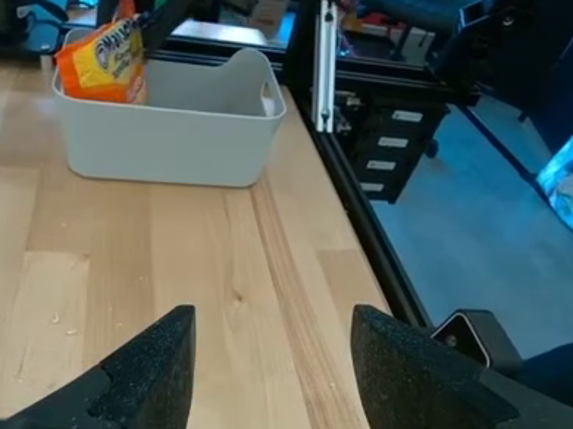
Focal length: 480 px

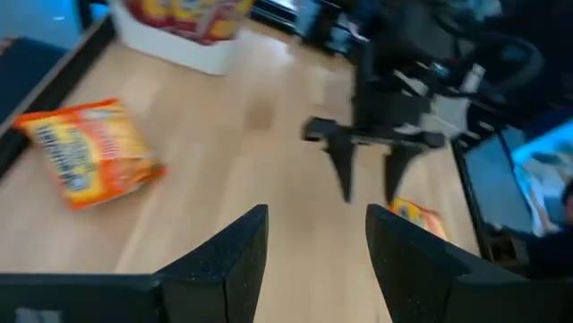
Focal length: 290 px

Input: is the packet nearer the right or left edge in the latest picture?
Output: Left
